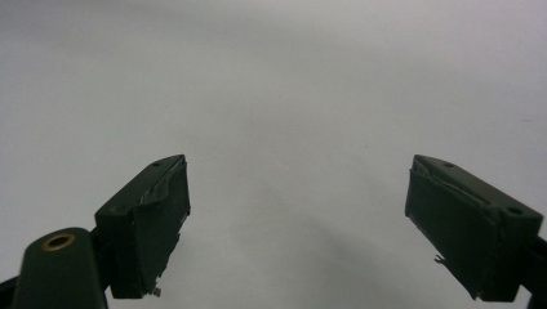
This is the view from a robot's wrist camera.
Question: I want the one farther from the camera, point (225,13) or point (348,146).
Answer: Point (225,13) lies farther out.

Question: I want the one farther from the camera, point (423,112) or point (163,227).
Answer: Point (423,112) lies farther out.

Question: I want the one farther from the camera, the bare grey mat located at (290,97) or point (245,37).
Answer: Point (245,37) lies farther out.

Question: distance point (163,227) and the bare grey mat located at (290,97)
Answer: Estimated: 118 mm.

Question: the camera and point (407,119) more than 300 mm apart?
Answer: no

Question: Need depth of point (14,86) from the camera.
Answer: It's about 162 mm away.

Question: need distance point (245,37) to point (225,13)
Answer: The distance is about 36 mm.

